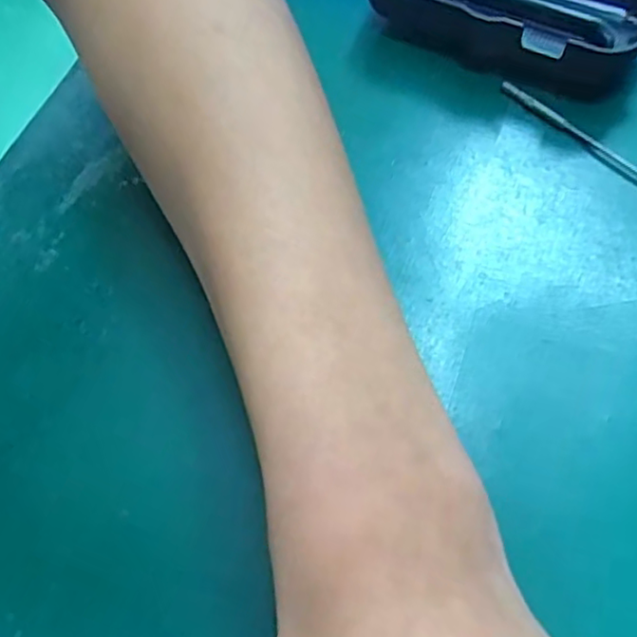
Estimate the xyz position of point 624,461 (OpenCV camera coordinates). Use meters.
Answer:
(0.086, 0.040, 0.177)

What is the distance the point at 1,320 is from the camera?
0.21 meters

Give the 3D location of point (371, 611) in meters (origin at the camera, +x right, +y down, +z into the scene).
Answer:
(0.010, 0.056, 0.122)

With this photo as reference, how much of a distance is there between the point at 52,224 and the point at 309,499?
0.15 metres

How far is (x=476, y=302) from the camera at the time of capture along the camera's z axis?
0.20m

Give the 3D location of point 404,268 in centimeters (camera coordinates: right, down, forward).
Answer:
(2.9, -1.7, 21.3)

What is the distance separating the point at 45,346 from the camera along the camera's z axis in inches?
8.19

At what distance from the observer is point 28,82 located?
162.1 cm

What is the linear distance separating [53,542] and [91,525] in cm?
1.1

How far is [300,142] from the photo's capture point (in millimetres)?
184

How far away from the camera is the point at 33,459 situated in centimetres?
19.1

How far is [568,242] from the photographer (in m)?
0.21

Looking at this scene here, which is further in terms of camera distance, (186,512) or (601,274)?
(601,274)

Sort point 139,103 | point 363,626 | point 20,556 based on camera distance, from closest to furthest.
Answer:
point 363,626, point 20,556, point 139,103

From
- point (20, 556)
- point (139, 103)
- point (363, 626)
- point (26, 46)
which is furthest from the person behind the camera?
point (26, 46)

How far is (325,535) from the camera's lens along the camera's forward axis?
0.13 meters

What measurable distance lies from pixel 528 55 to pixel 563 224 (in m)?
0.07

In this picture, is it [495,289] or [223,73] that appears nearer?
[223,73]

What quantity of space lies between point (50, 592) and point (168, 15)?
166 millimetres

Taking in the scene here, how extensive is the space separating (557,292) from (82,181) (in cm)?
17.3

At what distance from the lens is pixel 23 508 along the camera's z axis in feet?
0.60

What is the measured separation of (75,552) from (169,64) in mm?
140

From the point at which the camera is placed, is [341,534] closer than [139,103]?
Yes
